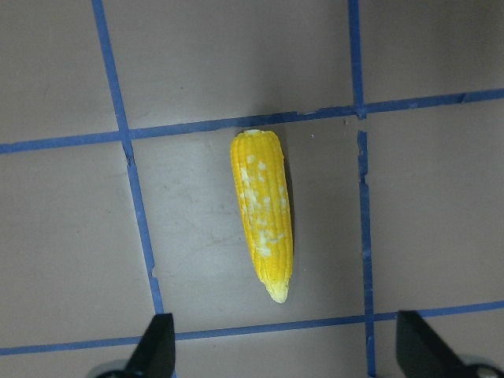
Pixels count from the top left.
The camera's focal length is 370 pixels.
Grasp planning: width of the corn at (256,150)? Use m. 0.046 meters.
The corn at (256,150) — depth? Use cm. 32.6 centimeters.
